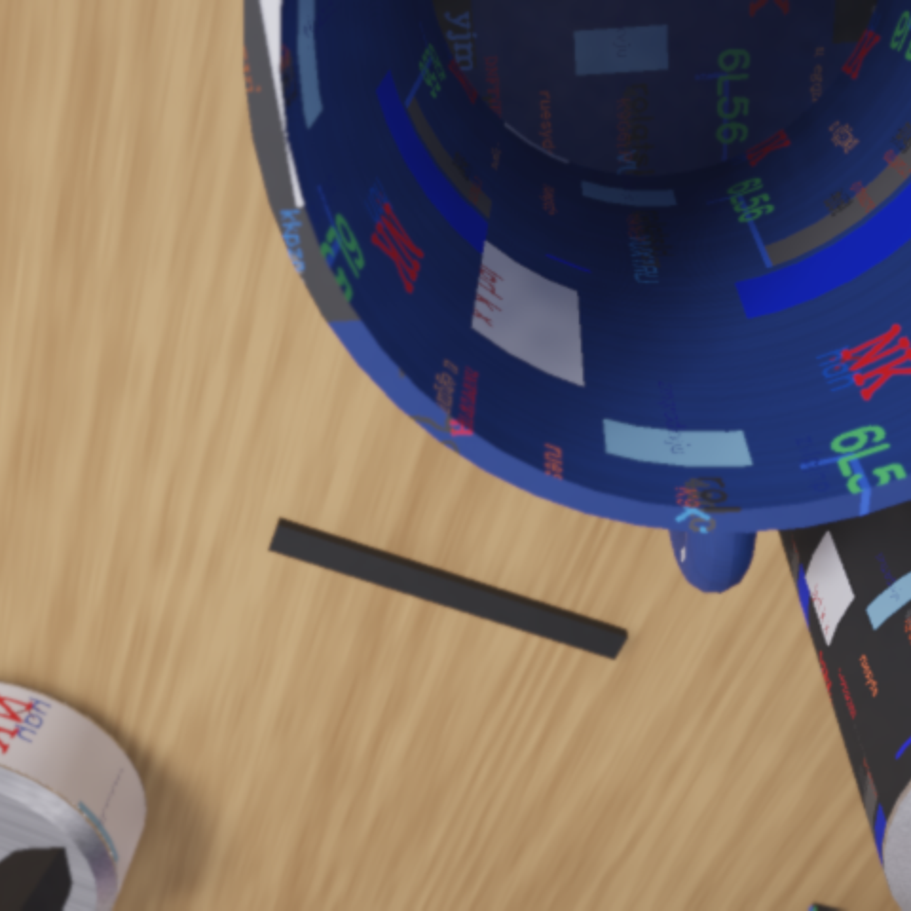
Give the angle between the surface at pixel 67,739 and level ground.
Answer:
Around 90 deg
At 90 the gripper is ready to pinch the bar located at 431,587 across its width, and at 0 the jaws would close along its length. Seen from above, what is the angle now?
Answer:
Around 23 deg
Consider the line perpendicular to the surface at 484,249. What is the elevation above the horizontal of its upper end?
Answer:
Around 1 deg
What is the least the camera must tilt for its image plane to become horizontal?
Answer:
Around 31 deg
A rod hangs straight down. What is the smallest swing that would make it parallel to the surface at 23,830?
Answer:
Around 90 deg
